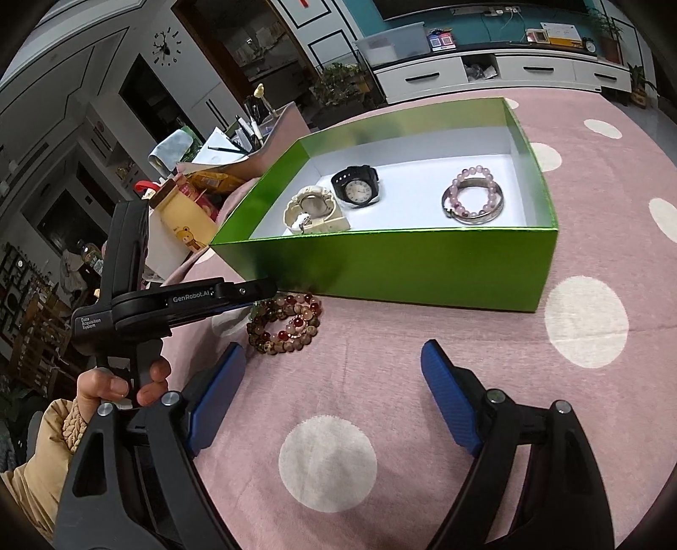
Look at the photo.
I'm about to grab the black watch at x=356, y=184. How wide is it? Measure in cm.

4.9 cm

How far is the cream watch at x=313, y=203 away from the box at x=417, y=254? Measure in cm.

17.8 cm

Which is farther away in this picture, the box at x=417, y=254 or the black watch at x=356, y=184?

The black watch

